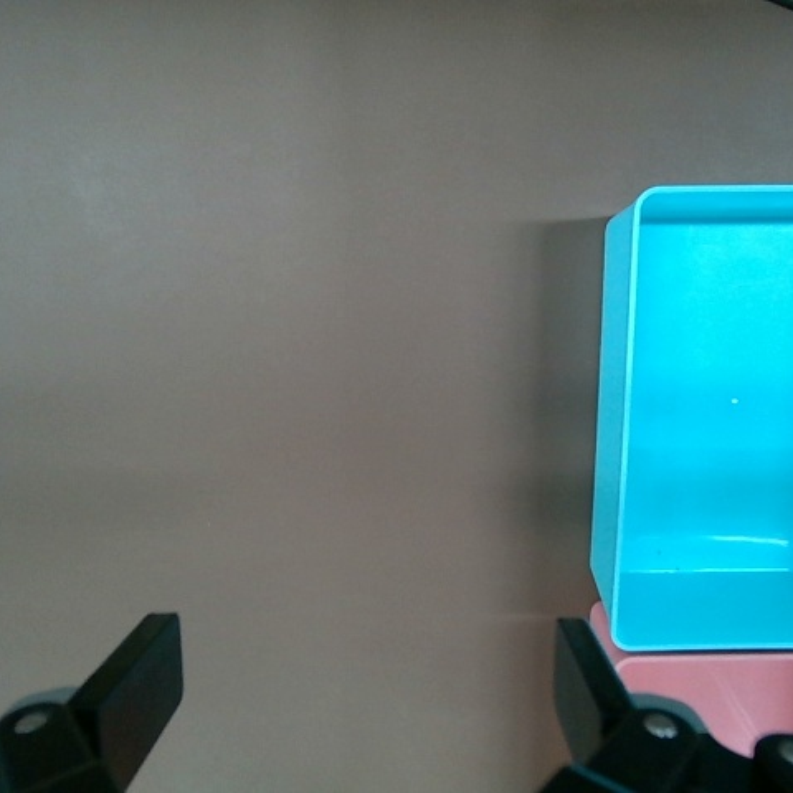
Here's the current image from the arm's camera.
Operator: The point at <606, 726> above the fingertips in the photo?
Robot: No.
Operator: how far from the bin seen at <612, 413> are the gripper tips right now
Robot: Measured from the fingertips, the bin seen at <612, 413> is 0.341 m away.
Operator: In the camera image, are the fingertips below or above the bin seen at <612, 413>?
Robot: The fingertips appear below the bin seen at <612, 413> in the camera image.
